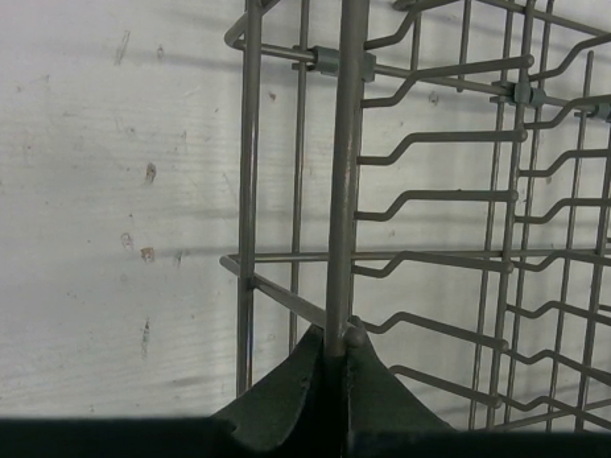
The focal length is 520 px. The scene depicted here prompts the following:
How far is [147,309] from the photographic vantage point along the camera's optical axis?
24.0cm

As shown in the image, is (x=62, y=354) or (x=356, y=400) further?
(x=62, y=354)

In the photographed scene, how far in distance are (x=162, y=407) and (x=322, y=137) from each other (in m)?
0.150

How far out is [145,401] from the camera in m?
0.241

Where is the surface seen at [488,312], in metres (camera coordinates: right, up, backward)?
(0.114, -0.051, -0.306)

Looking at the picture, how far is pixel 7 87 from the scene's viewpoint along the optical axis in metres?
0.219

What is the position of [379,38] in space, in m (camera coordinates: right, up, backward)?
(0.037, 0.094, -0.259)

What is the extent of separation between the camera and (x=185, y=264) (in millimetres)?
245

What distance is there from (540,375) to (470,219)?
4.81 inches

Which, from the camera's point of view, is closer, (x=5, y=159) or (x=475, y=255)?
(x=5, y=159)

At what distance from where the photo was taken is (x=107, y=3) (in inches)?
9.04

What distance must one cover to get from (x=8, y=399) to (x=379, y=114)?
0.215m

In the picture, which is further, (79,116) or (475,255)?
(475,255)

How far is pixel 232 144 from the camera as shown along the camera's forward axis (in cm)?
24.9

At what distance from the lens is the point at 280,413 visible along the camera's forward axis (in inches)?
3.13

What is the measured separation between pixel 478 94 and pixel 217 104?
0.149 m

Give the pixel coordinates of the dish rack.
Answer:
(347,141)

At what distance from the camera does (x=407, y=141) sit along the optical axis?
0.897 feet
